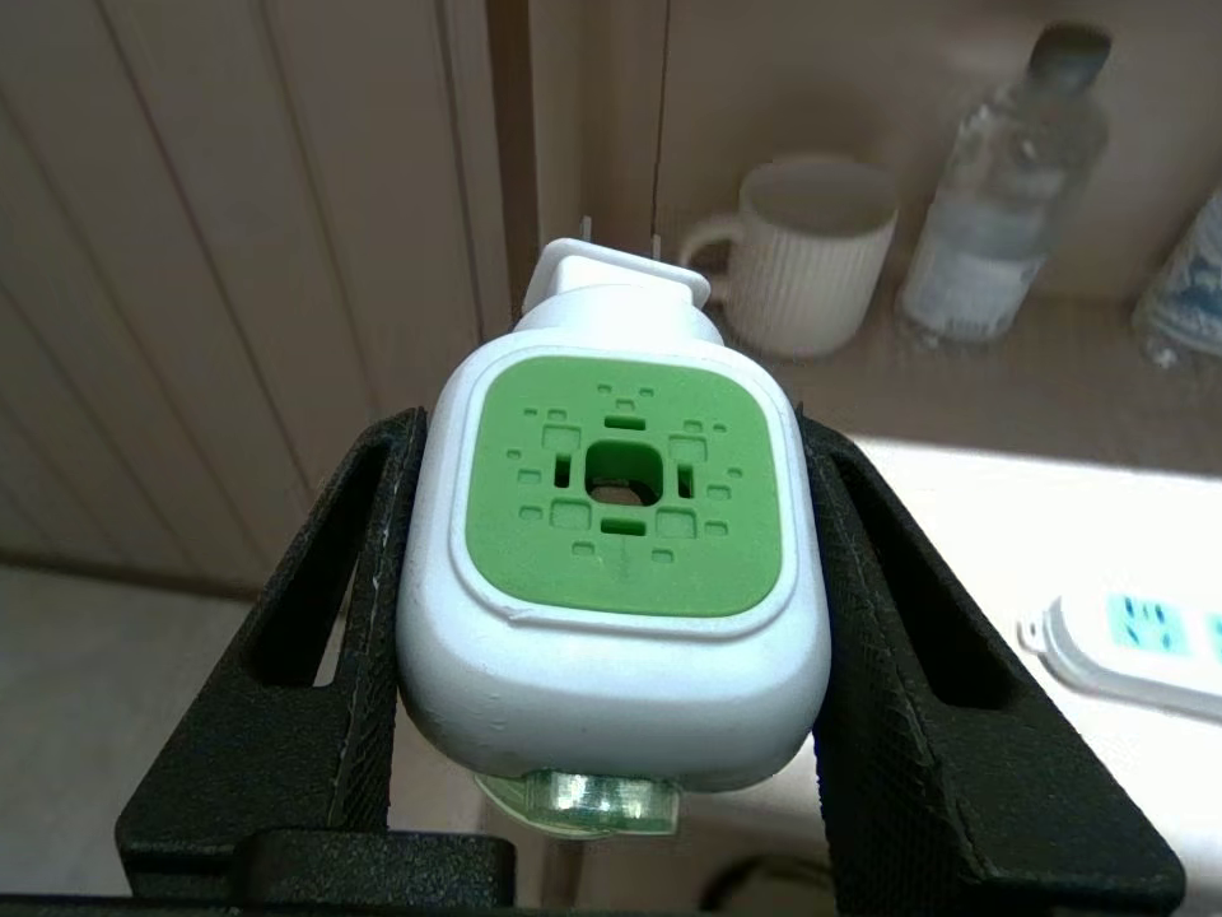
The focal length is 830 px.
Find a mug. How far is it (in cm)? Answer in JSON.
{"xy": [808, 274], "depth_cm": 48.1}
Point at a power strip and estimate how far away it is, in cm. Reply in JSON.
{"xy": [1190, 643], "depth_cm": 37.3}
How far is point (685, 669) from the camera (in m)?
0.087
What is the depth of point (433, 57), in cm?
56.4
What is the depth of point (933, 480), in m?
0.471
